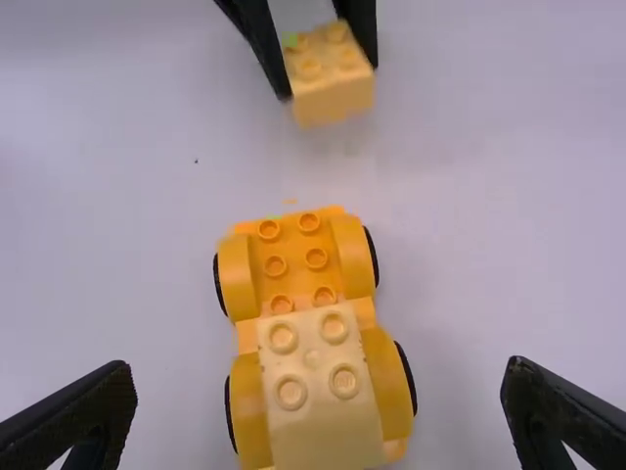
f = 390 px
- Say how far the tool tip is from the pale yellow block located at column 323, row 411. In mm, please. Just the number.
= 20
